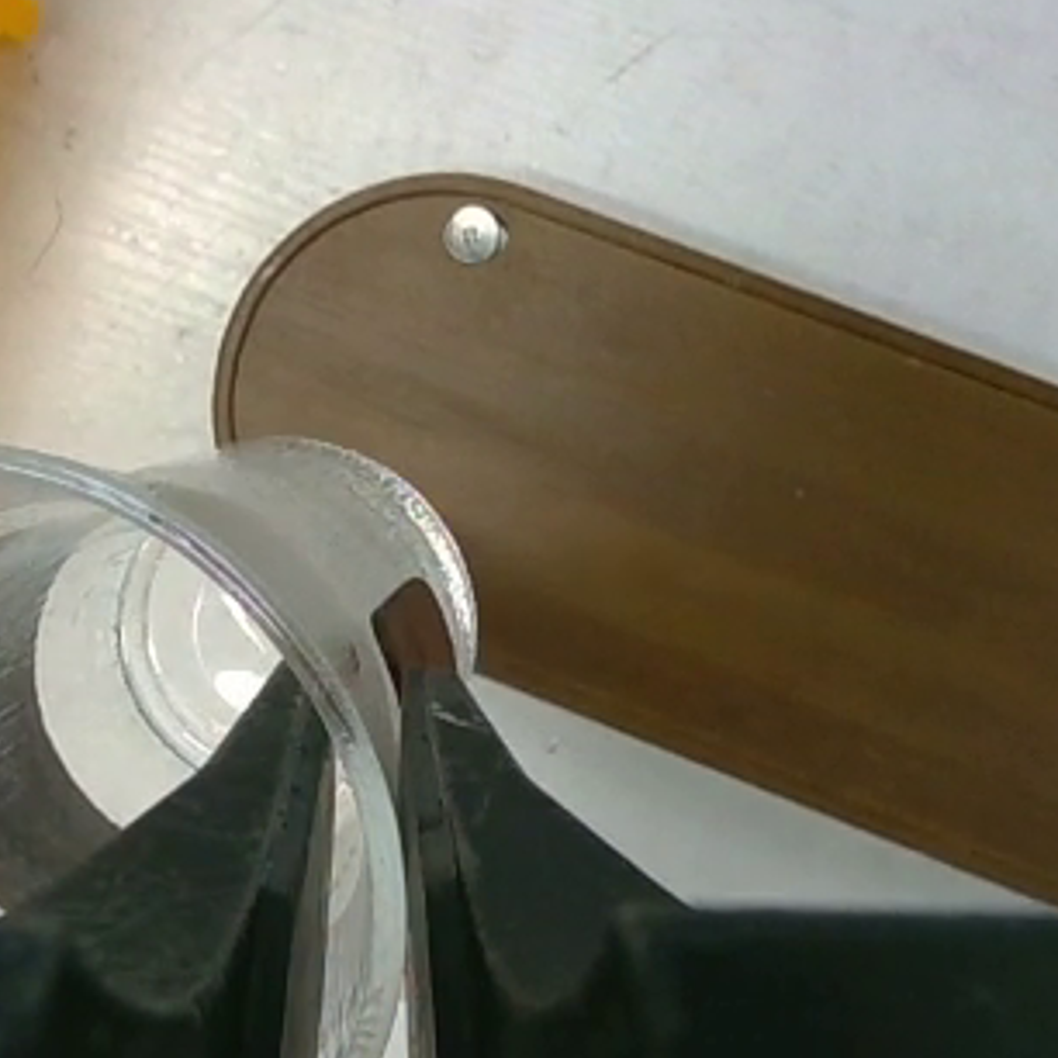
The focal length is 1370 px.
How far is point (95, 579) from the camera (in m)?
0.198
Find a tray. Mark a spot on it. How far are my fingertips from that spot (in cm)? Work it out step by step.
Where the fingertips would meet: at (363, 699), depth ≈ 14.9 cm
Tray: at (917, 568), depth ≈ 28.1 cm
Forward = object depth - fingertip depth = 28.1 - 14.9 = 13.2 cm
Right of the fingertips ≈ 11.2 cm
Down from the fingertips ≈ -1.0 cm
Total distance = √(forward² + right² + down²) = √(13.2² + 11.2² + (-1.0)²) = 17.3 cm
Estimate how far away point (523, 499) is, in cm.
29.1
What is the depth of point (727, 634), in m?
0.286
